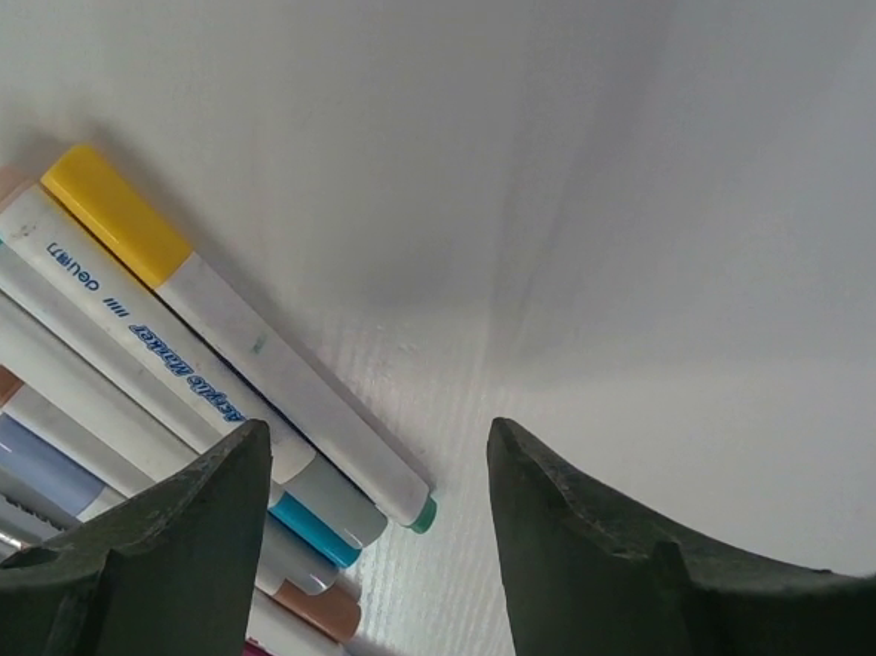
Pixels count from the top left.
Input: Edge to edge, how wide is the yellow-ended pen seen at column 85, row 184 in cm?
Output: around 1.2 cm
Input: Estimate the distance between the camera and the yellow-ended pen seen at column 85, row 184. (Unit: cm)
Output: around 12.6 cm
Input: Determine the length of the yellow-ended pen seen at column 85, row 184. (Unit: cm)
Output: around 12.2 cm
